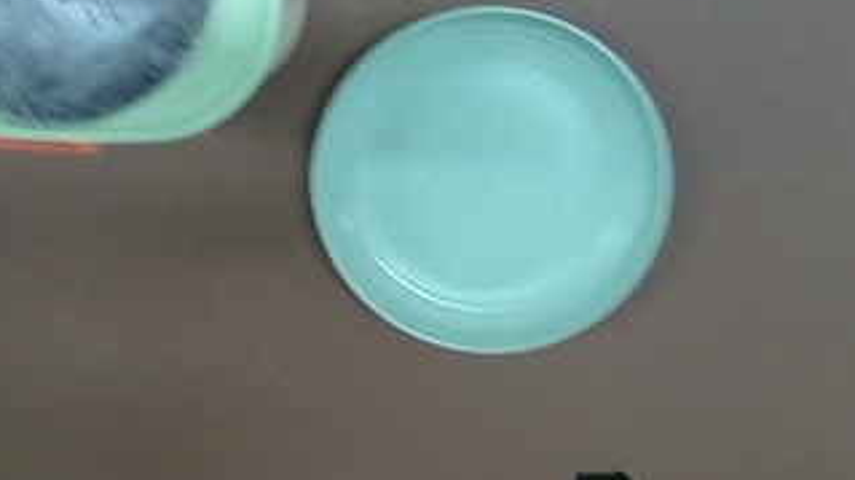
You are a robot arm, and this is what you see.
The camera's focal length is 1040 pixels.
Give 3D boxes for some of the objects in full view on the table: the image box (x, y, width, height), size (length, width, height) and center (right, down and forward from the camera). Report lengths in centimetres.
1. turquoise plate: [311, 8, 362, 346]; [19.7, 19.3, 1.7]; [3.5, -3.3, 59.8] cm

